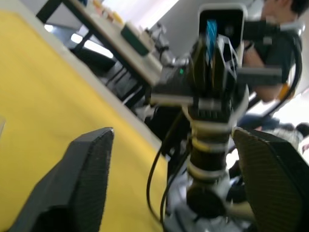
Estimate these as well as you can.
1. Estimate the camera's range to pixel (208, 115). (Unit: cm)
26.5 centimeters, roughly.
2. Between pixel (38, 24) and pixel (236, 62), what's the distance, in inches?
Looks like 24.2 inches.
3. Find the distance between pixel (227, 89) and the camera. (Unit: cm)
About 21.0 centimeters from the camera.
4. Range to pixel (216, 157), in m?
Pixel (216, 157) sits about 0.308 meters away.
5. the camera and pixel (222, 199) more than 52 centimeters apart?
nope
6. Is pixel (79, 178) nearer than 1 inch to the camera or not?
nope
